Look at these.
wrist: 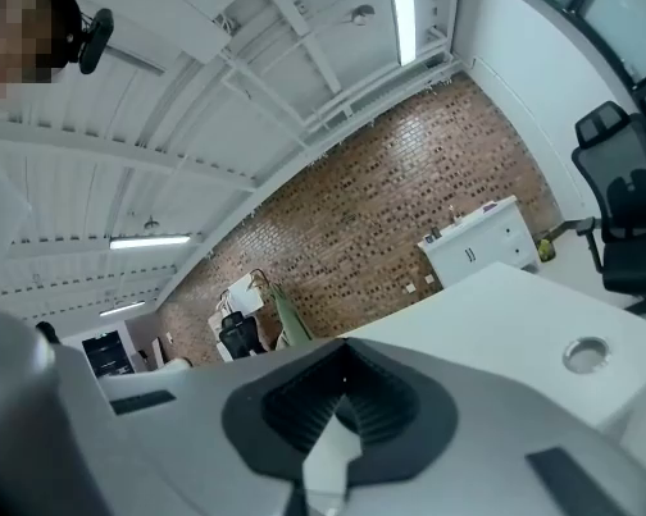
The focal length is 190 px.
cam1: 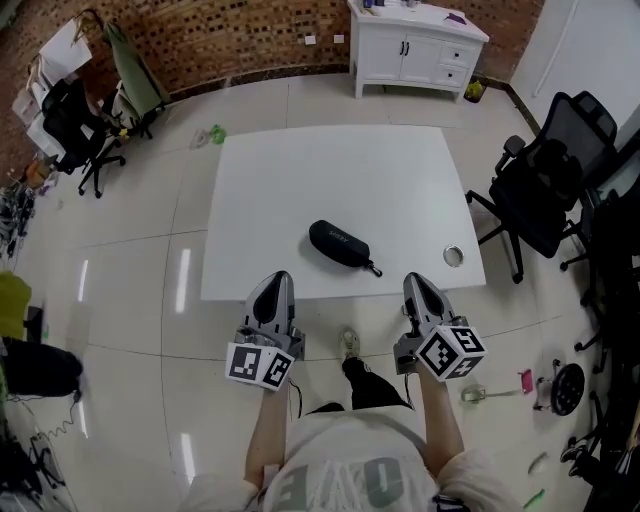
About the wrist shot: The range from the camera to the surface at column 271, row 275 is 2.9 meters.
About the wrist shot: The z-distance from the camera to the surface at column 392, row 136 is 2.0 meters.
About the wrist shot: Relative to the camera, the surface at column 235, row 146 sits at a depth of 2.1 meters.
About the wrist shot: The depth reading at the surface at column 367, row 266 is 2.3 meters.
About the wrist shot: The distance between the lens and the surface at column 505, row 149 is 1.5 meters.
